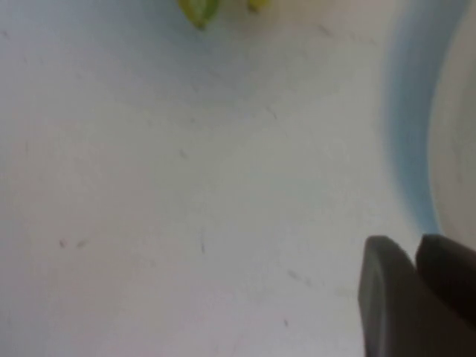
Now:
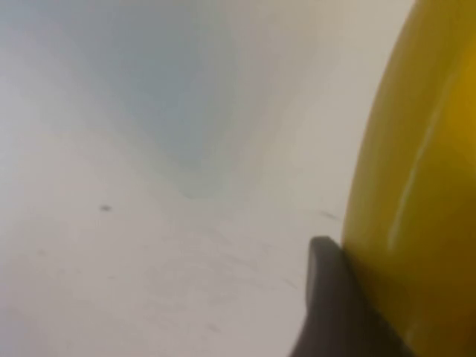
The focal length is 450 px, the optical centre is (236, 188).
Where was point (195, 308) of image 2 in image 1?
[149, 119]
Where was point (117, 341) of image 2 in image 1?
[62, 147]
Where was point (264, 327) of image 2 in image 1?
[218, 149]
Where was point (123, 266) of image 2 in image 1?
[79, 63]
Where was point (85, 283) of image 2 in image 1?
[36, 78]
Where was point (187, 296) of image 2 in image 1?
[142, 105]
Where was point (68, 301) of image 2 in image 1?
[16, 96]
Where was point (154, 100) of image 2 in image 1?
out of view
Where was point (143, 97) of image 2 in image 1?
out of view
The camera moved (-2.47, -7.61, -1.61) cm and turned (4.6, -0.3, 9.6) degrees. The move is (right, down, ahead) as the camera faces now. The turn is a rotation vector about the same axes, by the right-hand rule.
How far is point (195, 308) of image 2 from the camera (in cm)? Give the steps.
Match in image 1: (149, 119)
Lens distortion: small
Corrected for the turn = (149, 119) rotated by (-4.6, 0.3, -9.6) degrees = (145, 171)
Parallax in y = 171 - 308 = -137 px
Pixels from centre = 171 - 188 = -17 px
Depth = (focal length × move down - pixels from centre × move ahead) / parallax = (450 × (-7.61) - (-17) × (-1.61)) / (-137) = (-3424.5 - 27.37) / (-137) = -3451.87 / (-137) = 25.2 cm
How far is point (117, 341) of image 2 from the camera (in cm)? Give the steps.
Match in image 1: (62, 147)
Lens distortion: small
Corrected for the turn = (62, 147) rotated by (-4.6, 0.3, -9.6) degrees = (64, 212)
Parallax in y = 212 - 341 = -129 px
Pixels from centre = 212 - 188 = 24 px
Depth = (focal length × move down - pixels from centre × move ahead) / parallax = (450 × (-7.61) - 24 × (-1.61)) / (-129) = (-3424.5 - (-38.64)) / (-129) = -3385.86 / (-129) = 26.2 cm
